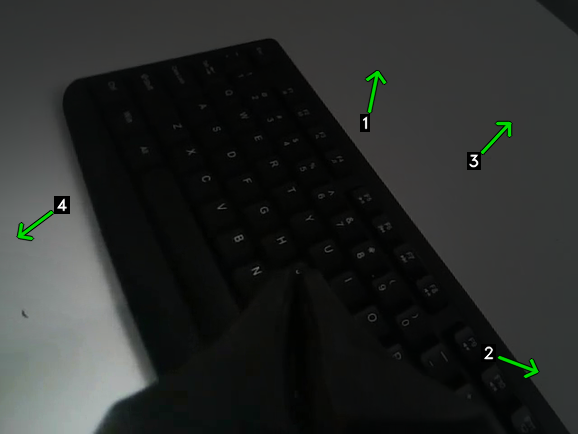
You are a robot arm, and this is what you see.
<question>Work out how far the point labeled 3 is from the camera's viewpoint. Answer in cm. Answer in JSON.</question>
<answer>{"estimate_cm": 34.2}</answer>
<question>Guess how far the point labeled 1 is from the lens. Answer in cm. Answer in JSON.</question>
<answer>{"estimate_cm": 34.0}</answer>
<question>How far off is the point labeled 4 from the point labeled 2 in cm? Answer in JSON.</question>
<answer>{"estimate_cm": 26.9}</answer>
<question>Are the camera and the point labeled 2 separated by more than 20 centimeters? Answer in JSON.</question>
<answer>{"estimate": true}</answer>
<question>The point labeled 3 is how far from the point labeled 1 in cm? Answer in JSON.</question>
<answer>{"estimate_cm": 10.8}</answer>
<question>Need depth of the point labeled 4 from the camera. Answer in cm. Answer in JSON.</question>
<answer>{"estimate_cm": 21.3}</answer>
